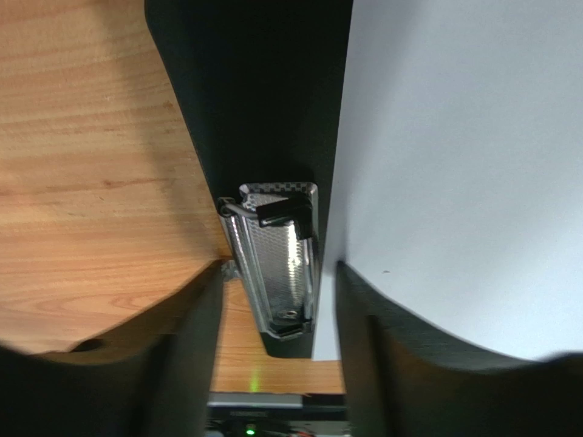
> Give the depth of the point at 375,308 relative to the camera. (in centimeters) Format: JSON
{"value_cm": 9.9}
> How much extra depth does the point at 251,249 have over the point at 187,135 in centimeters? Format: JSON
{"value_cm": 2.2}
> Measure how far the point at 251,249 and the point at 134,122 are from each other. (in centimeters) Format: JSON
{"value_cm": 5.0}
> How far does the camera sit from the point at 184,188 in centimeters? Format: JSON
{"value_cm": 11.8}
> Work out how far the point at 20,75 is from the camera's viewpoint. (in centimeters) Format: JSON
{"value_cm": 8.8}
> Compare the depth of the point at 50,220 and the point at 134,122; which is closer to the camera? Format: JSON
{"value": "point at 134,122"}
